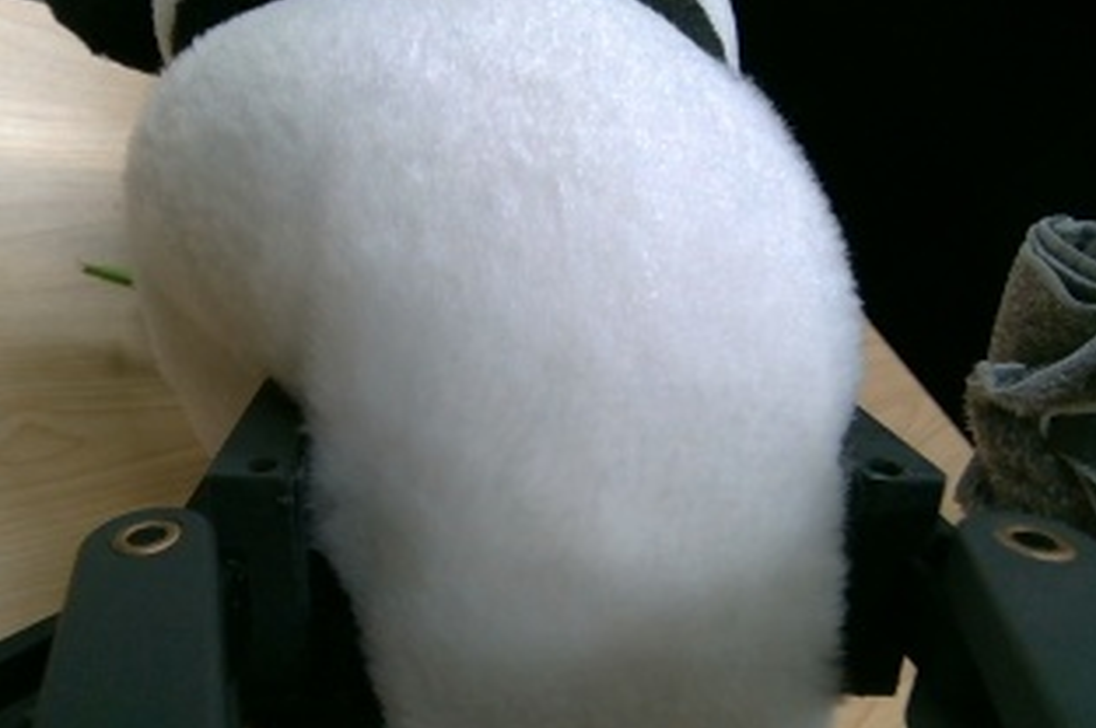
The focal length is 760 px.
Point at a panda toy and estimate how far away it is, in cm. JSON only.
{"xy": [505, 323], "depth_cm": 7.6}
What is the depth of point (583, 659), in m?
0.078
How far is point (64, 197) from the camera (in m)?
0.234
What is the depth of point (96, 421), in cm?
19.5
